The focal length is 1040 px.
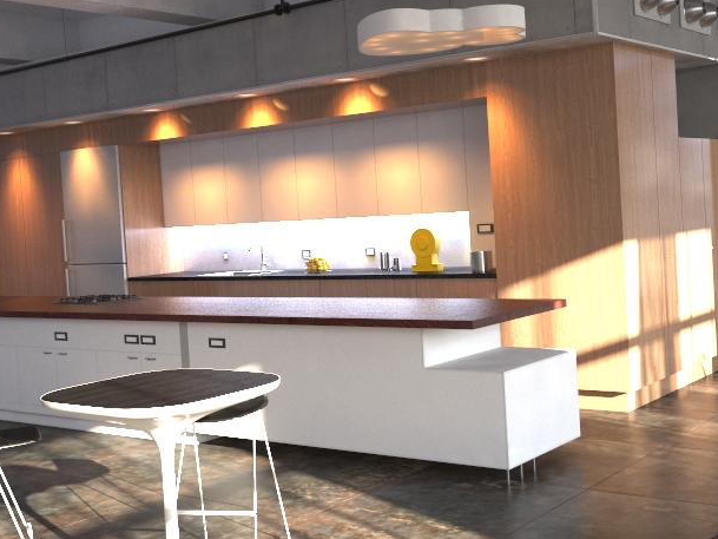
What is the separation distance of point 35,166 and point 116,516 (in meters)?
6.89

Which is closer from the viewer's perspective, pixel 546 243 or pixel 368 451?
pixel 368 451

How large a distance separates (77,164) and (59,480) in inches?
208

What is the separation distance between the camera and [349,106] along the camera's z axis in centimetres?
901

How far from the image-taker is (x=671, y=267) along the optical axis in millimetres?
8283

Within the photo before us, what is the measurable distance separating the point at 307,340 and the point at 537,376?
59.2 inches

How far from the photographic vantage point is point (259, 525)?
5.49 m

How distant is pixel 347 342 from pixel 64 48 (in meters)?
6.94

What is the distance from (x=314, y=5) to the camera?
28.0 ft

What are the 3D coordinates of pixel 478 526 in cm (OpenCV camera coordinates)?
(60, 128, 523)

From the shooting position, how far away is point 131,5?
8955mm

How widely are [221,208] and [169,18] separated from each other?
2.13 m

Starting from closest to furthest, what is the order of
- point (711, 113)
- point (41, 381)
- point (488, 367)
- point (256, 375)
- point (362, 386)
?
point (256, 375)
point (488, 367)
point (362, 386)
point (41, 381)
point (711, 113)

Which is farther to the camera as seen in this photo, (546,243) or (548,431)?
(546,243)

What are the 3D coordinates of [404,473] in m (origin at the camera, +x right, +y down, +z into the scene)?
(0.28, 1.23, 6.36)

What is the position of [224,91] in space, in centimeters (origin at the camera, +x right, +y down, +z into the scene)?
(-119, -158, 924)

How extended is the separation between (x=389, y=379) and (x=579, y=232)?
2.25 meters

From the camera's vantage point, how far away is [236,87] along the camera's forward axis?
9136 millimetres

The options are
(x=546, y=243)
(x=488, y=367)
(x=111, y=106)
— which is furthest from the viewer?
(x=111, y=106)

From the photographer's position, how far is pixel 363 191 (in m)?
9.68

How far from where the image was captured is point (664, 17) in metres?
7.95

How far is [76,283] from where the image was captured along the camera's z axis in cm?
1145
